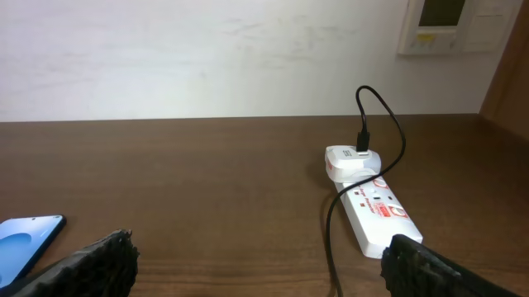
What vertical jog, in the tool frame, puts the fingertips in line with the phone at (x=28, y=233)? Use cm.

Move 14.8 centimetres down.

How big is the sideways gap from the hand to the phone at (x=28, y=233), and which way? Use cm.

Looks like 27.2 centimetres left.

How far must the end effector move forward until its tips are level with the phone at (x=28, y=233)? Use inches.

The phone at (x=28, y=233) is 6.5 inches ahead.

